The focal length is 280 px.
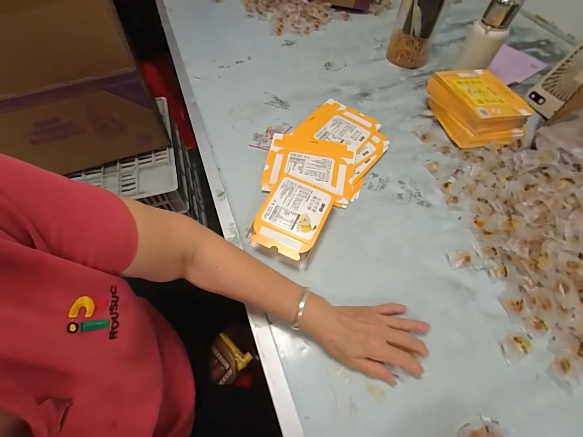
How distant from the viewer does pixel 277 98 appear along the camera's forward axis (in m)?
0.679

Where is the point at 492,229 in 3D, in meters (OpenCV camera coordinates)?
(0.340, 0.019, 0.472)

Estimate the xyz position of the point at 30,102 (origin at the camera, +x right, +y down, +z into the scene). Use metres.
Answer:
(-0.626, -0.277, 0.669)

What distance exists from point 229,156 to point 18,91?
1.758 feet

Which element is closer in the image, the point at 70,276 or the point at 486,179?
the point at 70,276

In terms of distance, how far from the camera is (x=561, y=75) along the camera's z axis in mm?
631

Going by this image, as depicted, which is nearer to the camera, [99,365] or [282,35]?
[99,365]

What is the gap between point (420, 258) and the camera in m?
0.468

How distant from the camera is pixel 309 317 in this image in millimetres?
367

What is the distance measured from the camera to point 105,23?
57.5 cm

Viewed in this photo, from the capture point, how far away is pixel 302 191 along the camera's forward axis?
1.568 feet

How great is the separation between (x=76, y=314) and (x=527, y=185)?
67.2 centimetres

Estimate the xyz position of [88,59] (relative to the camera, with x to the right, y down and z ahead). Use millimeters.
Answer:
(-463, -362, 636)

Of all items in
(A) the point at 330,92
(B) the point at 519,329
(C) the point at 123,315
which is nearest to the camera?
(C) the point at 123,315

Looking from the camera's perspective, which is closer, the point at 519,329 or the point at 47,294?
the point at 47,294

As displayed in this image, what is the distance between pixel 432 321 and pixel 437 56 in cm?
75.8

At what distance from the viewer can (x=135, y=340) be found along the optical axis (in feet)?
0.880

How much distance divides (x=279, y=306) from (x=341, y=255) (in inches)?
6.19

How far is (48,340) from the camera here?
0.636ft

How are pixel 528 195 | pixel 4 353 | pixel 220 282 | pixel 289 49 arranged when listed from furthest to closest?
pixel 289 49 > pixel 528 195 > pixel 220 282 > pixel 4 353

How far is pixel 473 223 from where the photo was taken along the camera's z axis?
1.602 feet

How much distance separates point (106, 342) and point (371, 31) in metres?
0.988

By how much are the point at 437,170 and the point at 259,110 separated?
415 millimetres
